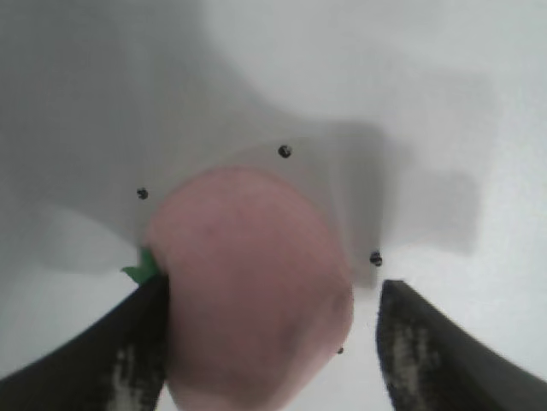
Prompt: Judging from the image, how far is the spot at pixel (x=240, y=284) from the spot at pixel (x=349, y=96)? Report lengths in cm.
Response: Roughly 6.1 centimetres in a straight line.

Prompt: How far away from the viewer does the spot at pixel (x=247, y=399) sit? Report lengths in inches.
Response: It's about 4.3 inches away.

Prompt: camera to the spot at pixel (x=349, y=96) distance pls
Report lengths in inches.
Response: Approximately 4.9 inches.

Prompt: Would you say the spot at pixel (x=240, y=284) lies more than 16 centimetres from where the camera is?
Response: no

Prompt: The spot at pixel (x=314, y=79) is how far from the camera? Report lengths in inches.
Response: It's about 4.9 inches away.

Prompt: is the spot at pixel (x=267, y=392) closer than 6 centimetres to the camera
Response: no

